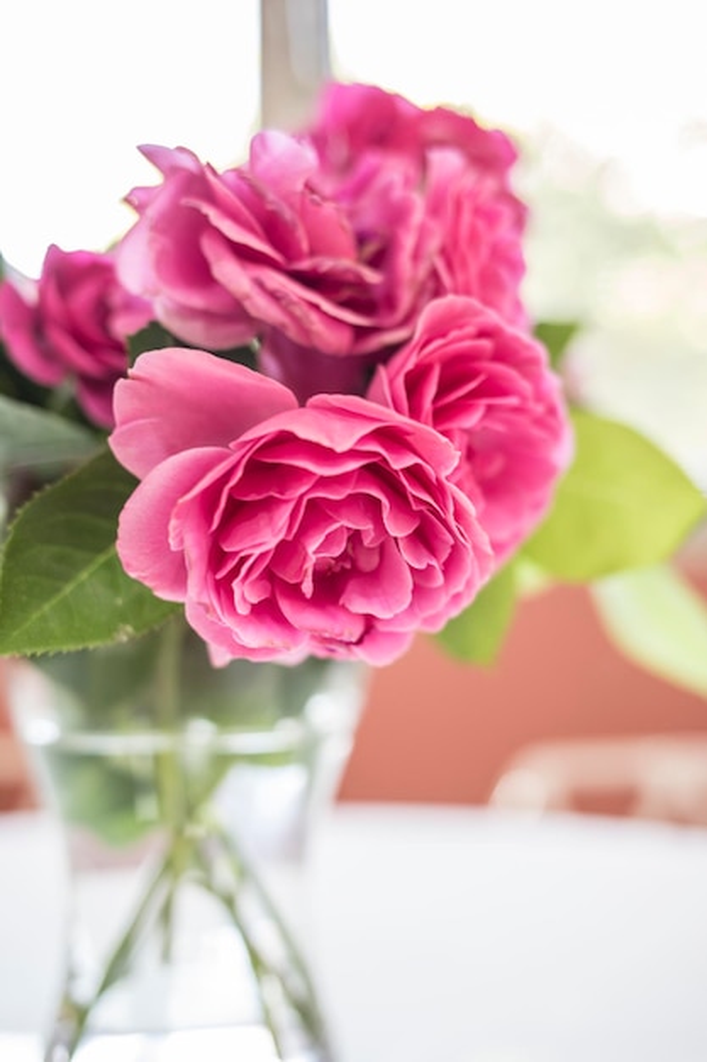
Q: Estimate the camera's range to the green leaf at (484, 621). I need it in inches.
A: Close to 22.9 in.
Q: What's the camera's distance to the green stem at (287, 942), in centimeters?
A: Around 58.4 cm.
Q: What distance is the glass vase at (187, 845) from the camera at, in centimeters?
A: Close to 57.9 cm.
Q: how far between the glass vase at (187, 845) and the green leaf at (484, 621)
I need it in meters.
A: About 0.105 m apart.
